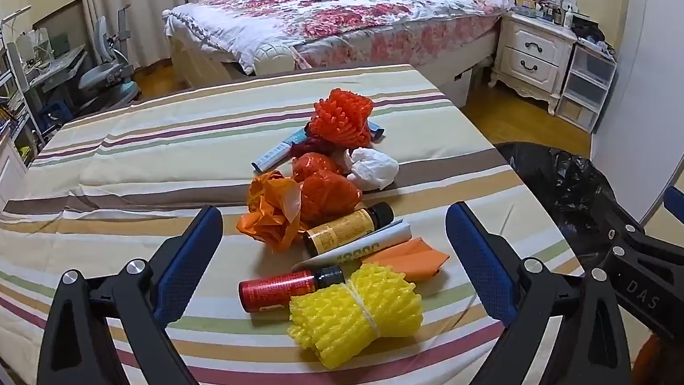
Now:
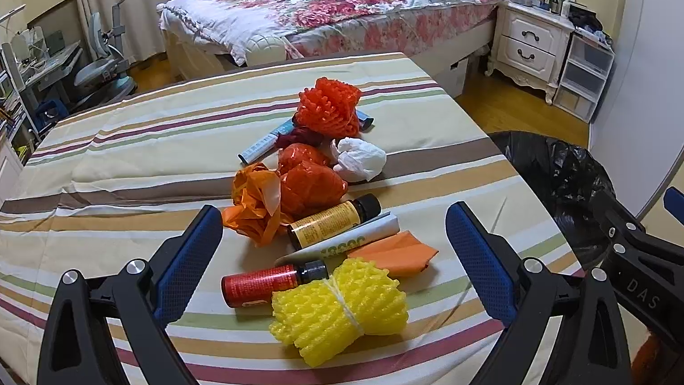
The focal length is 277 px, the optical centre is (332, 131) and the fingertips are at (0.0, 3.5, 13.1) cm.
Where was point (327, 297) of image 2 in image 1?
[346, 300]
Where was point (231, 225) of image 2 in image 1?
[248, 232]
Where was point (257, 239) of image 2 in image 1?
[275, 245]
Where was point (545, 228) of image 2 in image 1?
[550, 234]
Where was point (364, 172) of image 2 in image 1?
[377, 181]
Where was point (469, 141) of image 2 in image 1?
[477, 151]
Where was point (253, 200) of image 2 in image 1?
[271, 208]
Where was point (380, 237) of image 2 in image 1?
[394, 243]
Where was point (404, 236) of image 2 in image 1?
[416, 243]
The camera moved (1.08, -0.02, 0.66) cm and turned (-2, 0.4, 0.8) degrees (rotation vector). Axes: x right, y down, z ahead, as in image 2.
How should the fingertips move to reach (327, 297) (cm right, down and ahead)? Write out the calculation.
Match in image 1: (346, 300)
Lens distortion: too large to triangulate
Depth by eye ~ 12.6 cm
Right of the camera ~ -0.3 cm
Down from the camera ~ 8.7 cm
From the fingertips = (right, down, depth) - fingertips = (-0.3, 8.7, 12.6) - (0.0, 3.5, 13.1) = (-0.3, 5.2, -0.5) cm
Between the fingers? no
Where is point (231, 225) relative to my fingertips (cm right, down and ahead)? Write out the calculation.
Match in image 1: (248, 232)
Lens distortion: too large to triangulate
Depth by eye ~ 17.2 cm
Right of the camera ~ -7.0 cm
Down from the camera ~ 6.4 cm
From the fingertips = (right, down, depth) - fingertips = (-7.0, 6.4, 17.2) - (0.0, 3.5, 13.1) = (-7.0, 2.9, 4.1) cm
Between the fingers? no
